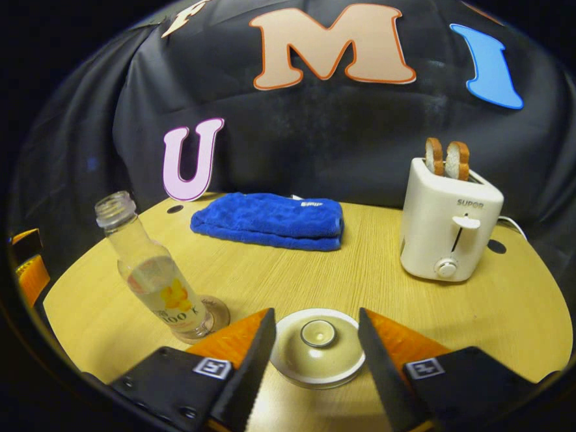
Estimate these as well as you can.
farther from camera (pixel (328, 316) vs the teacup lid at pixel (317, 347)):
pixel (328, 316)
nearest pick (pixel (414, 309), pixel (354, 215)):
pixel (414, 309)
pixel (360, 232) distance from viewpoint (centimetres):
41.0
